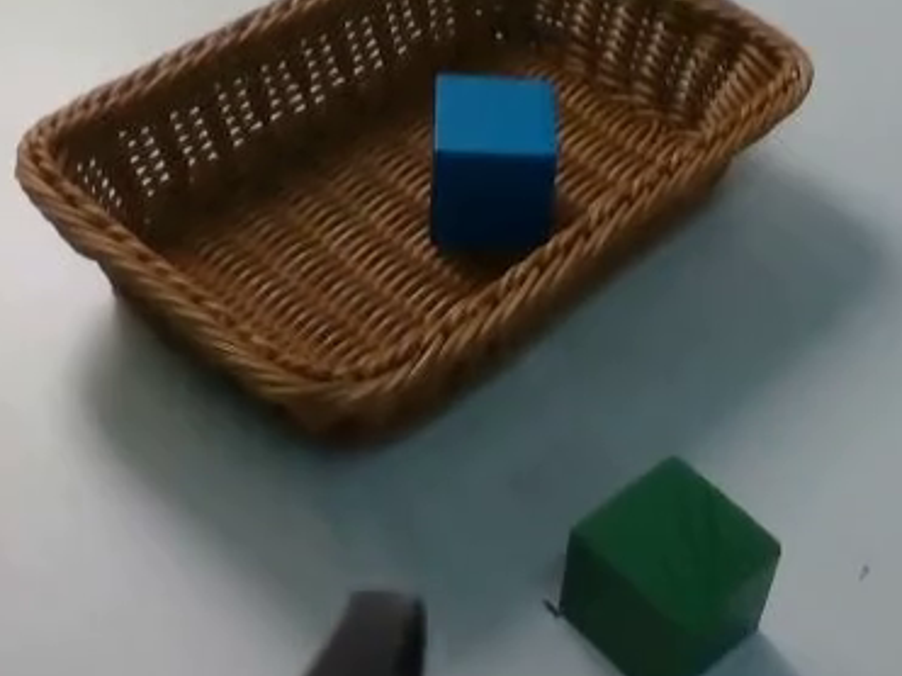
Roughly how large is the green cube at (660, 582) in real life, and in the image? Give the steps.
True size ≈ 6.7 cm
Edge pixels: (596, 647), (737, 506)
Size in the image = √((737 − 596)² + (647 − 506)²) = 199 px
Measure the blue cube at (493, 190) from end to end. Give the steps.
True size ≈ 7.1 cm
Edge pixels: (491, 252), (497, 80)
Size in the image = √((497 − 491)² + (252 − 80)²) = 172 px
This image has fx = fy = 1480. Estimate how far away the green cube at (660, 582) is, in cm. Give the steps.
Depth = focal length × true size ÷ size in the image = 1480 × 6.7 ÷ 199 = 49.8 cm
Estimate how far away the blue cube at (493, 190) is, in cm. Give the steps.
Depth = focal length × true size ÷ size in the image = 1480 × 7.1 ÷ 172 = 61.1 cm
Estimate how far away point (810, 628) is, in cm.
51.3
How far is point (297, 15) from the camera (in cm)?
63.9
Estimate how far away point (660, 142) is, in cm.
68.2
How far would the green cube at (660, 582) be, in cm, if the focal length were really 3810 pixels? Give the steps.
Depth = focal length × true size ÷ size in the image = 3810 × 6.7 ÷ 199 = 128.3 cm
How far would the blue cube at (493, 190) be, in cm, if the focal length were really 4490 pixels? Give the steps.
Depth = focal length × true size ÷ size in the image = 4490 × 7.1 ÷ 172 = 185.3 cm
